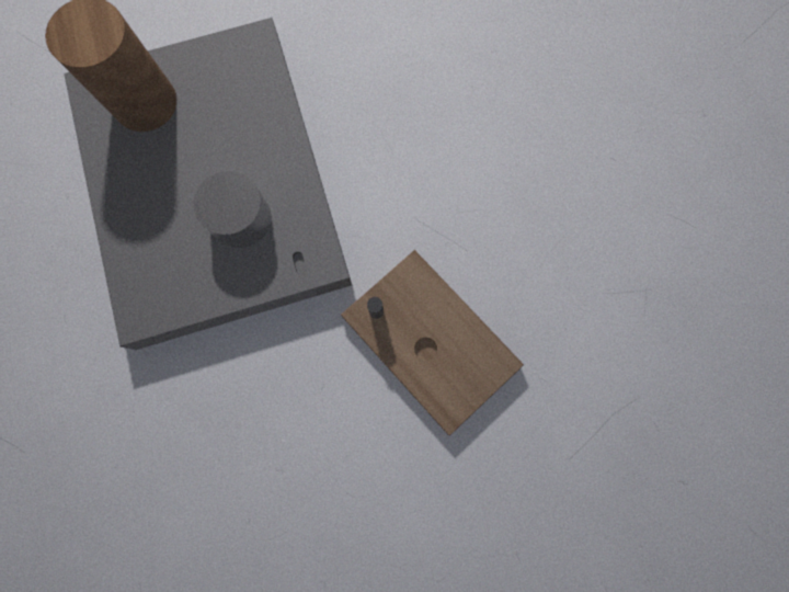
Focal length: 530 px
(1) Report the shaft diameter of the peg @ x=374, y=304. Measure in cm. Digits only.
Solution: 0.8
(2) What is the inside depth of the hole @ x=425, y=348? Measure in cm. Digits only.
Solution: 0.4
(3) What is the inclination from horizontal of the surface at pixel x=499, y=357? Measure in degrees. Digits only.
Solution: 0
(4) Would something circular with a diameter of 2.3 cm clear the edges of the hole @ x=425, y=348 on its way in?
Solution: no
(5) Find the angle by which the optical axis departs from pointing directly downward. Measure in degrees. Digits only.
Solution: 11
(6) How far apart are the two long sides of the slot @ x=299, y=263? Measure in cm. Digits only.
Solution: 0.5
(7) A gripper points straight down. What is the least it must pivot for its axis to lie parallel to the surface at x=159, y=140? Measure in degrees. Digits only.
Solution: 90
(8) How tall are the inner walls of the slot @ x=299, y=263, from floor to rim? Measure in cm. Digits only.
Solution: 0.4
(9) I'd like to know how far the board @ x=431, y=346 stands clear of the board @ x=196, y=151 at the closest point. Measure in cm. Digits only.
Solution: 0.9
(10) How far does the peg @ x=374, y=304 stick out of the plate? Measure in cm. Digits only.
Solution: 2.1
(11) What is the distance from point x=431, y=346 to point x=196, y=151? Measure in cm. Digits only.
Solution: 16.4
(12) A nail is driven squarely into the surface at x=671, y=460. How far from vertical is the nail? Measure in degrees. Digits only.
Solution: 0
